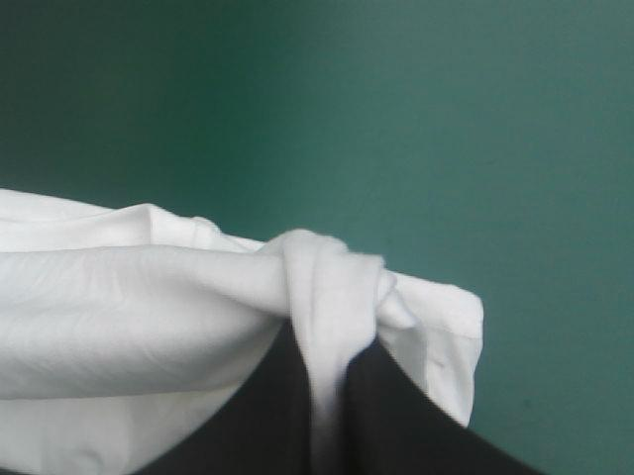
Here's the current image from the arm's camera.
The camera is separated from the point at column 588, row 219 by 22.5 cm.
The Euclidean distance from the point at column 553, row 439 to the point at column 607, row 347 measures 4.5 cm.
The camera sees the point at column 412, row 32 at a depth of 25.8 cm.
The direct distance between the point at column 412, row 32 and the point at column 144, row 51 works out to 14.5 cm.
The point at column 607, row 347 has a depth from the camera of 21.1 cm.
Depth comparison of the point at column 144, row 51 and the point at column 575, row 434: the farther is the point at column 144, row 51.
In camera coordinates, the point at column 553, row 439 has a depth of 20.4 cm.
